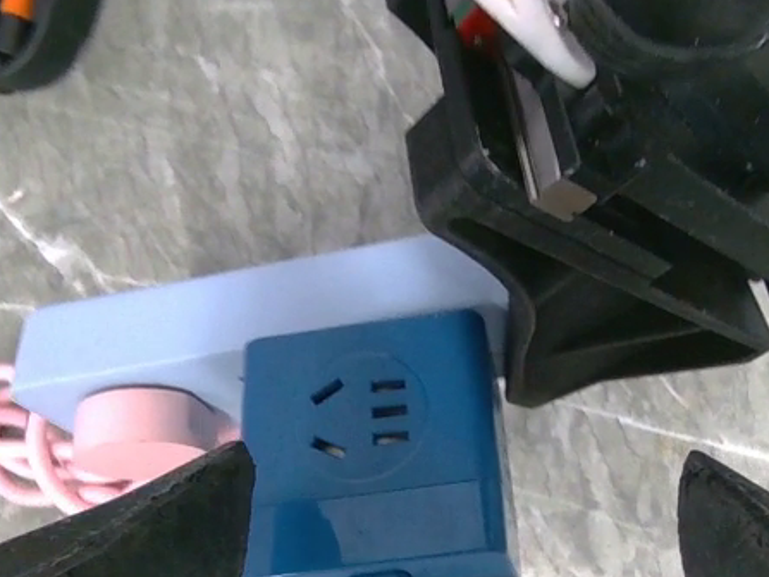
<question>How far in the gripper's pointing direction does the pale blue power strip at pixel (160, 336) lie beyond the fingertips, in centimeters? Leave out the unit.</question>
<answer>5.2</answer>
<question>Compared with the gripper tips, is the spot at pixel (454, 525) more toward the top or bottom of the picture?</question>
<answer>Bottom.</answer>
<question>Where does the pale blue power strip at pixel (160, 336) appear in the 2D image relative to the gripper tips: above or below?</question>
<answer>Above.</answer>
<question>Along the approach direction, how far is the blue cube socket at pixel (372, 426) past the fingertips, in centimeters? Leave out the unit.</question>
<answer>1.7</answer>
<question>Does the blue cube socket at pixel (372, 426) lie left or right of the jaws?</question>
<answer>left</answer>
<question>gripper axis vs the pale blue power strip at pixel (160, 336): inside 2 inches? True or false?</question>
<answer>False.</answer>
